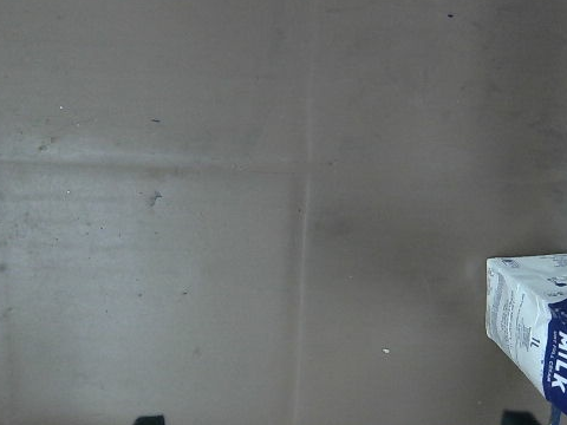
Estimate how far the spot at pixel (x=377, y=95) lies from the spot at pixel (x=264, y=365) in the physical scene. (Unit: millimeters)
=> 242 millimeters
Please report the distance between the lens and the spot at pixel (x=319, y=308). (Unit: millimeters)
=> 458 millimeters
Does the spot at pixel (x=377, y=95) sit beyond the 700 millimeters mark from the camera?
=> no
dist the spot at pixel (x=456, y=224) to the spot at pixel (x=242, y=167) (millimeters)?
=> 180 millimeters
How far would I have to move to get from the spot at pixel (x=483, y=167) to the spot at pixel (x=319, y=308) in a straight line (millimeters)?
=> 176 millimeters
